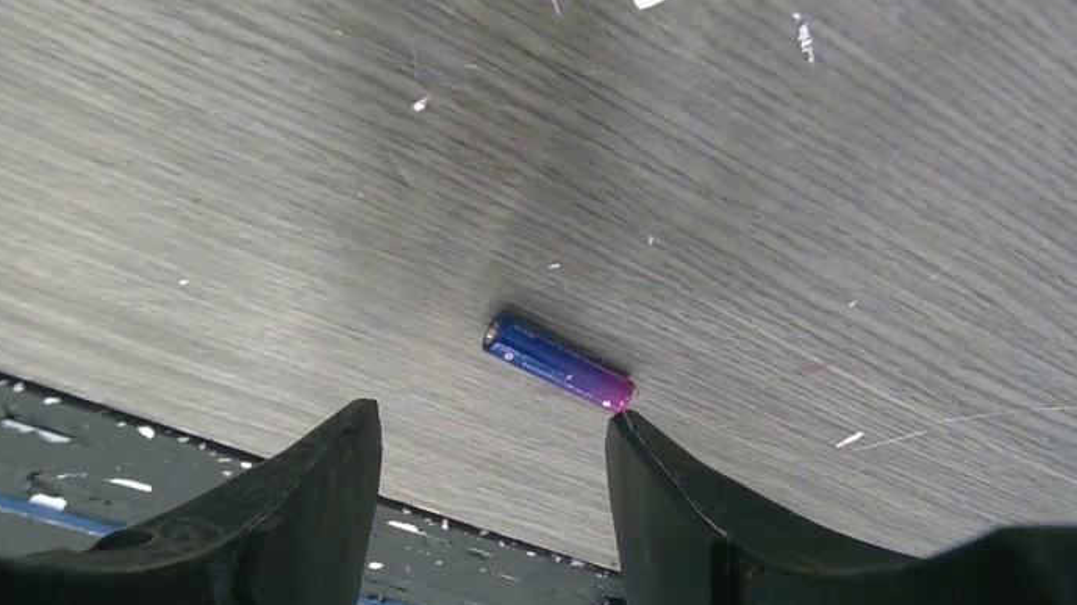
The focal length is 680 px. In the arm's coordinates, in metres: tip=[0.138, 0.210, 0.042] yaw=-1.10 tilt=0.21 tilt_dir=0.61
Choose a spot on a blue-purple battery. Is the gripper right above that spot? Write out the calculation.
Blue-purple battery: at (518, 344)
Spot straight below the gripper: (496, 340)
Error right in the image: about 0.005 m
Error up in the image: about -0.001 m
Image right, in the arm's axes = (cos(yaw), sin(yaw)) = (cos(-1.10), sin(-1.10)) = (0.454, -0.891)
Image up, in the arm's axes = (-sin(yaw), cos(yaw)) = (0.891, 0.454)
Move = error right * image right + error up * image up = 0.005 * (0.454, -0.891) + (-0.001) * (0.891, 0.454) = (0.001, -0.005) m
Target = tip + move = (0.138, 0.210) + (0.001, -0.005) = (0.139, 0.205) m
Length of the move = sqrt(0.001^2 + (-0.005)^2) = 0.005 m
Lined up (within 0.02 m)? 0.005 < 0.02, so yes
